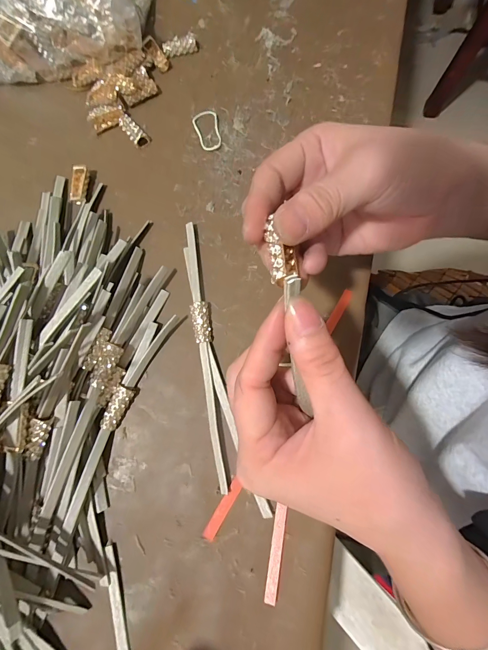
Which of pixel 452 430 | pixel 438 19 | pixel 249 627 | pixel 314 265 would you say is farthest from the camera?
pixel 438 19

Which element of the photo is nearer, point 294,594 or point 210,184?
point 294,594

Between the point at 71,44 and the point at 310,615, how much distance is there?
532mm

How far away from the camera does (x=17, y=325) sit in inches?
8.22

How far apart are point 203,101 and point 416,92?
1.523 meters

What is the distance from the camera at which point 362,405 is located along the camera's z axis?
0.429 ft

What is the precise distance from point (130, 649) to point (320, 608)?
137 mm

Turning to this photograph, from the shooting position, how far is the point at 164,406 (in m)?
0.258

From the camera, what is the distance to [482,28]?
2.822ft

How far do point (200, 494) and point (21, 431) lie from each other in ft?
0.445

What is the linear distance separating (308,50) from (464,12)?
155.2 cm

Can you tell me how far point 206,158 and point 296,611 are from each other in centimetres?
38.8

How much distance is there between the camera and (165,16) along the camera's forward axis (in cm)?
34.4

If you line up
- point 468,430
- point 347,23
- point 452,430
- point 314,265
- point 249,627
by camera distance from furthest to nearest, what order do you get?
point 347,23
point 452,430
point 468,430
point 249,627
point 314,265

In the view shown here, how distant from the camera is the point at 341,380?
13.2 cm

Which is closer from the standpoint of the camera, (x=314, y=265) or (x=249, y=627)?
(x=314, y=265)

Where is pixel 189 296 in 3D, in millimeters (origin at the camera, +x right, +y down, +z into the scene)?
(-49, -25, 278)

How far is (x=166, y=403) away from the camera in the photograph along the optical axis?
0.851 feet

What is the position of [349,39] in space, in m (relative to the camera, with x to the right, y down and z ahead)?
(0.110, -0.299, 0.324)

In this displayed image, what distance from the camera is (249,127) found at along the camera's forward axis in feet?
1.028

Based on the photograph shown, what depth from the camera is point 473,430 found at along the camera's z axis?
250 millimetres

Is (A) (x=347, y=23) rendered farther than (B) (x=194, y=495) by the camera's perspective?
Yes

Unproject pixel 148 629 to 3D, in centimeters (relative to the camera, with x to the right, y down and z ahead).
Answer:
(-6.8, 21.8, 22.2)
